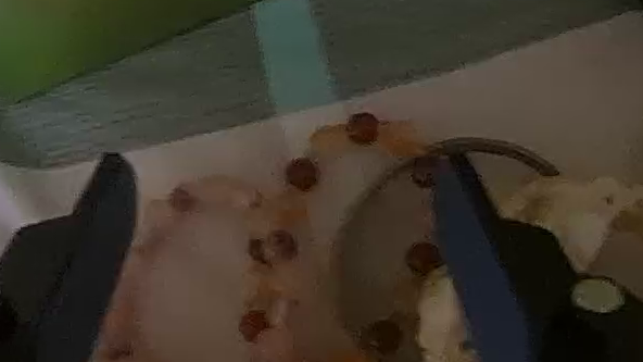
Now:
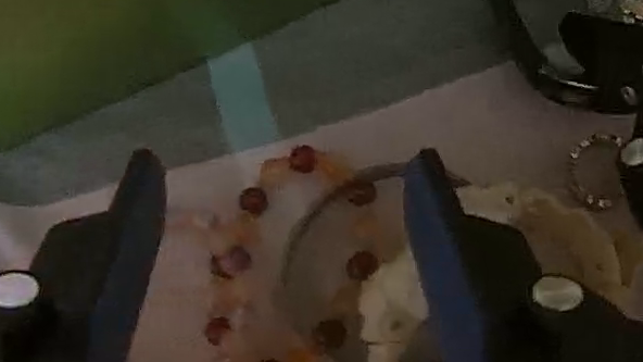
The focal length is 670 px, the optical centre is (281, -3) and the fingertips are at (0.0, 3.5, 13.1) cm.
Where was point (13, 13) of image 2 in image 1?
out of view
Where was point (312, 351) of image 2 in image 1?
[361, 355]
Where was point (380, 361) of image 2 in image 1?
out of view
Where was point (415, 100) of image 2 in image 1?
[499, 60]
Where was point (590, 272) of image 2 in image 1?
out of view
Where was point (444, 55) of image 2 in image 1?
[537, 7]
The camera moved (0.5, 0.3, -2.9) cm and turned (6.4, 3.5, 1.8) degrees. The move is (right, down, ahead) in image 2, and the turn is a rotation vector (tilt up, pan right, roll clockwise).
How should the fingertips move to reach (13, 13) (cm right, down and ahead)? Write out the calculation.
Same point in image 1: out of view, so can't triangulate
Estimated depth ≈ 15.5 cm
Right of the camera ≈ -6.6 cm
Down from the camera ≈ 0.4 cm
From the fingertips = (right, down, depth) - fingertips = (-6.6, 0.4, 15.5) - (0.0, 3.5, 13.1) = (-6.6, -3.1, 2.4) cm
Between the fingers? no
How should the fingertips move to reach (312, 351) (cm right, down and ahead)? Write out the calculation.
Same point in image 1: (361, 355)
Lens distortion: large, but it mostly cancels out here
Corrected for the turn = (361, 355) rotated by (-6.4, -3.5, -1.8) degrees = (337, 453)
Shift in y = 453 - 351 = 102 px
Pixels from centre = 453 - (-3) = 456 px
Depth = (focal length × move down - pixels from centre × move ahead) / shift = (670 × 0.3 - 456 × (-2.9)) / 102 = (201 - (-1322.4)) / 102 = 1523.4 / 102 = 14.9 cm
Right of the camera ≈ 0.8 cm
Down from the camera ≈ 8.8 cm
From the fingertips = (right, down, depth) - fingertips = (0.8, 8.8, 14.9) - (0.0, 3.5, 13.1) = (0.8, 5.3, 1.8) cm
Between the fingers? no
